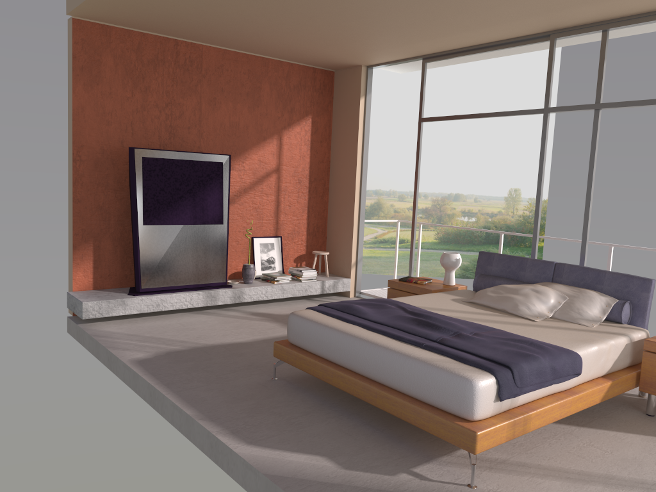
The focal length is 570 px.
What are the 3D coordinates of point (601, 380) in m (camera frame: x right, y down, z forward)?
(1.90, 0.93, 3.95)

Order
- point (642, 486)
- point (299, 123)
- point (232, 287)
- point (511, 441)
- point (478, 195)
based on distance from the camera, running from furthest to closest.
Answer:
point (478, 195), point (299, 123), point (232, 287), point (511, 441), point (642, 486)

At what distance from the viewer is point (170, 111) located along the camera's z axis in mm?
6617

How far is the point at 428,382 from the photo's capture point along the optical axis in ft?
10.8

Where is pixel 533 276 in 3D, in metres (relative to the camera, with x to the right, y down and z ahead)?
(1.93, 0.28, 5.31)

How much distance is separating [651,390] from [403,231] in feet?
68.1

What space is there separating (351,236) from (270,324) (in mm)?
2116

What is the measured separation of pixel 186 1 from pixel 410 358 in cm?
384

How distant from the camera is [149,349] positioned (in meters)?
5.15

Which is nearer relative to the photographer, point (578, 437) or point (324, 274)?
point (578, 437)

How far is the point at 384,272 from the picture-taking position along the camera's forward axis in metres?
25.0

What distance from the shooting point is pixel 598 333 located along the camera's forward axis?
4.20m

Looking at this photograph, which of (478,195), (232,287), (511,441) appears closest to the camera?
(511,441)

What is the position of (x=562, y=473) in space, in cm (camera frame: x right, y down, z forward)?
(133, 130, 323)

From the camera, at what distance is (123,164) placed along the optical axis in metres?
6.35

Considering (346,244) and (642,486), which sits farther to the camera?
(346,244)

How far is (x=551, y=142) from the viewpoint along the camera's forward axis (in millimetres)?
24222

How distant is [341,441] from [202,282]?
353 centimetres

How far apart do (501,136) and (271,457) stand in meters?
23.1

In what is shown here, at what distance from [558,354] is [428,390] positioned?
2.99ft

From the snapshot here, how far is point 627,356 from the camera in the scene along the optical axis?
418 cm

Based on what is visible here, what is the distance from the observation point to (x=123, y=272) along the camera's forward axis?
21.3 ft

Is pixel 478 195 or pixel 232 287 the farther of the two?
pixel 478 195
